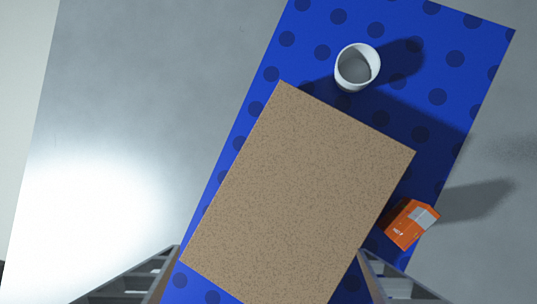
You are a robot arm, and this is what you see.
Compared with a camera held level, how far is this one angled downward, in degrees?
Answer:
82°.
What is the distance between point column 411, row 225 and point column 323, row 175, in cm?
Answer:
8.1 centimeters.
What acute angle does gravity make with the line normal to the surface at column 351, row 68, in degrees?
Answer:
0°.
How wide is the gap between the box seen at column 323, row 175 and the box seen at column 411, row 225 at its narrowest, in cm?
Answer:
1.5 centimeters.
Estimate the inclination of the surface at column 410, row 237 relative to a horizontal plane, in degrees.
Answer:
0°.
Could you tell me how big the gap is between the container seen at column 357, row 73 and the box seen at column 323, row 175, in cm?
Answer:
2.7 centimeters.
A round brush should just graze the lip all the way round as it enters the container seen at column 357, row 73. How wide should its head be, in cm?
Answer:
3.7 centimeters.
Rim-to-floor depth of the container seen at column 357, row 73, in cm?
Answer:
3.0 centimeters.
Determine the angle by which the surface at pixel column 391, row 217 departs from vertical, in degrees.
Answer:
0°.
